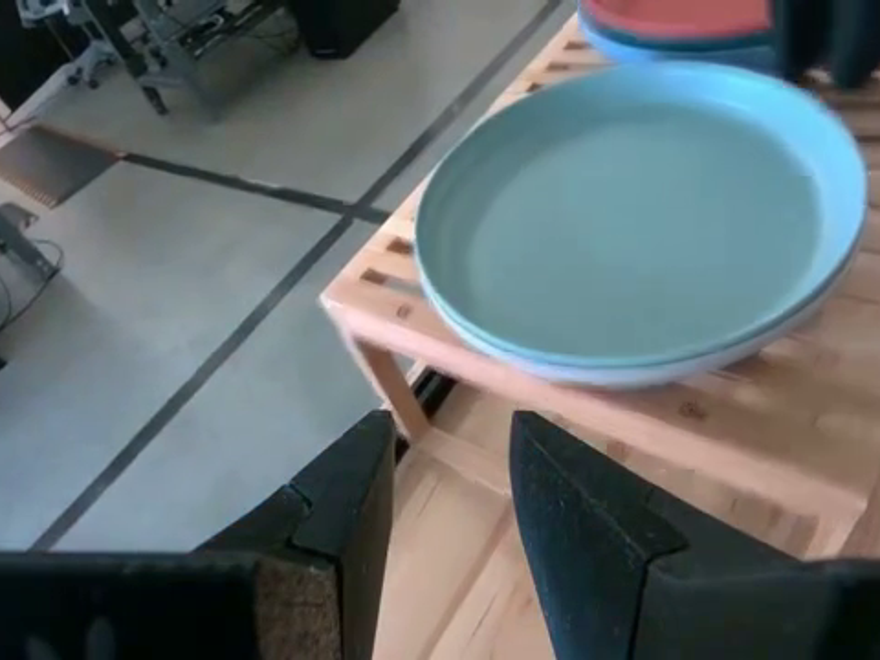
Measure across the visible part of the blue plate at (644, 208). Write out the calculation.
True size: about 17.6 cm
Edge pixels: (419, 222), (864, 206)
Apparent size = sqrt((864 - 419)^2 + (222 - 206)^2) = 445 px
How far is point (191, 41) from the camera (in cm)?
350.1
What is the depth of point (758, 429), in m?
0.207
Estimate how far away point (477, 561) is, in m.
0.380
